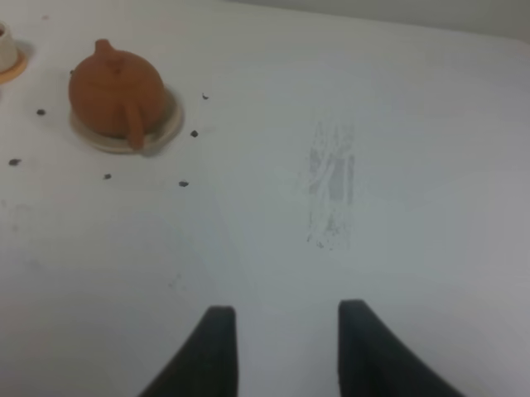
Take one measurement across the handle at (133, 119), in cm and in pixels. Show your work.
Physical span: about 4.5 cm
Endpoints: (132, 102), (137, 149)
Span in the image = sqrt((137 - 132)^2 + (149 - 102)^2) = 47 px
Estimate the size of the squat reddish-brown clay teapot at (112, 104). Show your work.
Physical span: about 8.1 cm
Endpoints: (98, 132), (137, 56)
Span in the image = sqrt((137 - 98)^2 + (132 - 56)^2) = 85 px
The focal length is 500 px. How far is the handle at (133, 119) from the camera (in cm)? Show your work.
Distance = focal length * physical span / span in the image = 500 * 4.5 / 47 = 47.9 cm
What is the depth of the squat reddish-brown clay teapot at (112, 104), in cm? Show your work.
Distance = focal length * physical span / span in the image = 500 * 8.1 / 85 = 47.6 cm
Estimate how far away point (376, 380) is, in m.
0.09
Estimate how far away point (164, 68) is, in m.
0.58
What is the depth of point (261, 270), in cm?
41.7
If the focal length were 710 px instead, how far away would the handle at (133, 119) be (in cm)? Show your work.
Distance = focal length * physical span / span in the image = 710 * 4.5 / 47 = 68.0 cm
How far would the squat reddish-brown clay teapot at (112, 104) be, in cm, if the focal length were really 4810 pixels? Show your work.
Distance = focal length * physical span / span in the image = 4810 * 8.1 / 85 = 458.4 cm
